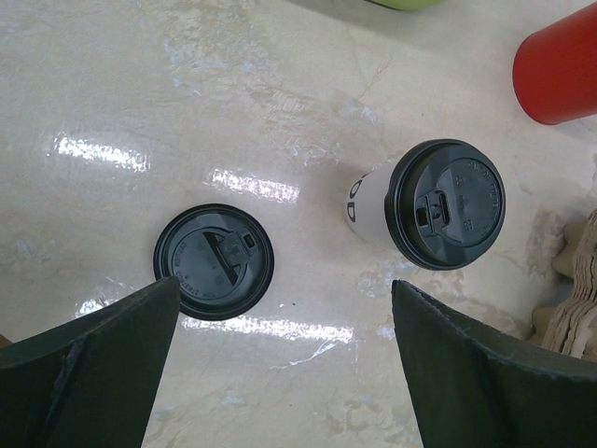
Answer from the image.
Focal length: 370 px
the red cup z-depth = 35.6 cm.
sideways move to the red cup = 25.8 cm right.
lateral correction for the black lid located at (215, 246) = Left.
